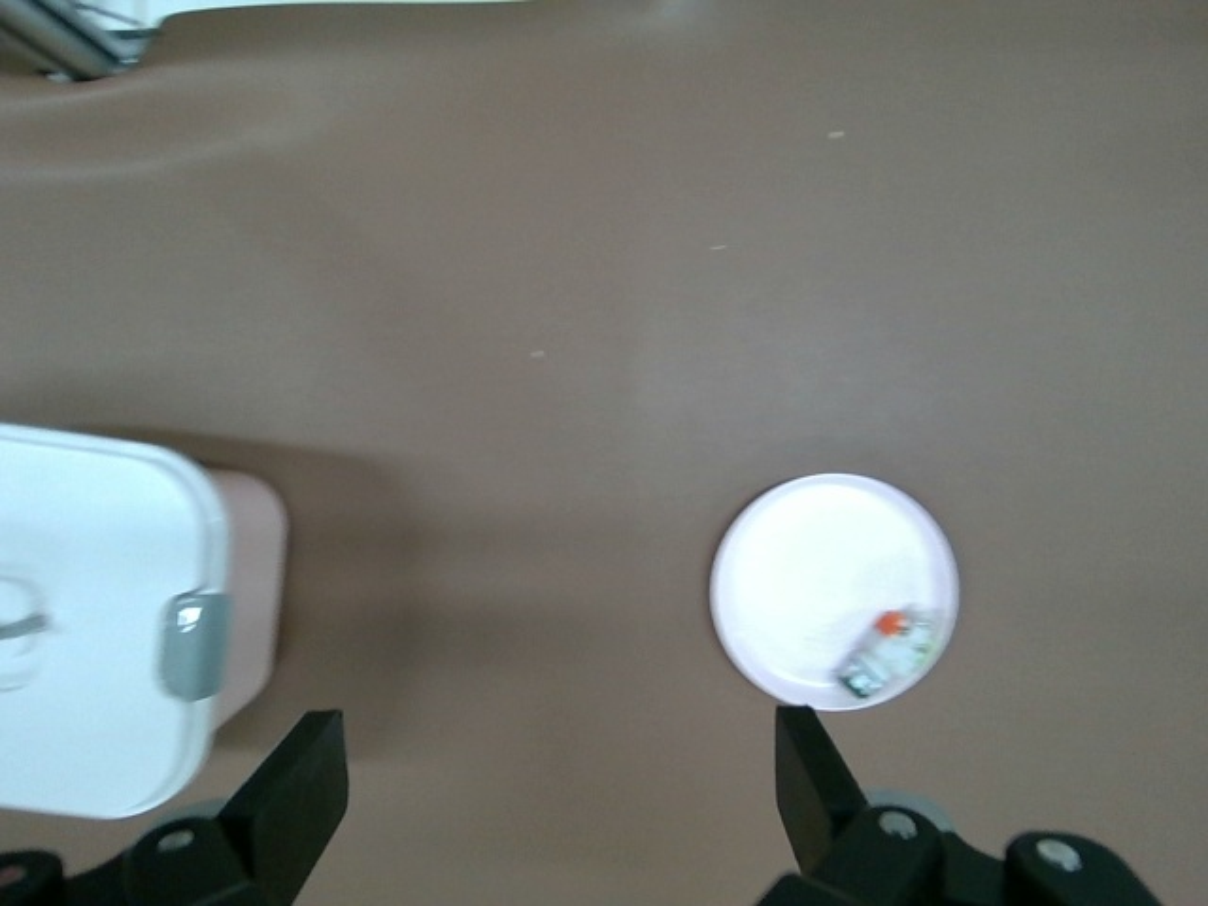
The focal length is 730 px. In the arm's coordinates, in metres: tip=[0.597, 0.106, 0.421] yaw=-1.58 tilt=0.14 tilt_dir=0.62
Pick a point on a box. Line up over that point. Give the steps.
Box: pixel (95, 640)
Where the gripper would land: (635, 530)
Error right in the picture ~ -0.334 m
Error up in the picture ~ -0.053 m
Picture right, in the arm's axes = (cos(yaw), sin(yaw)) = (cos(-1.58), sin(-1.58)) = (-0.009, -1.000)
Picture up, in the arm's axes = (-sin(yaw), cos(yaw)) = (1.000, -0.009)
Move = error right * picture right + error up * picture up = -0.334 * (-0.009, -1.000) + (-0.053) * (1.000, -0.009) = (-0.050, 0.334) m
Goal = tip + move = (0.597, 0.106) + (-0.050, 0.334) = (0.547, 0.440) m
Length of the move = sqrt((-0.050)**2 + 0.334**2) = 0.338 m
Lined up before the move (within 0.02 m)? 0.338 >= 0.02, so no
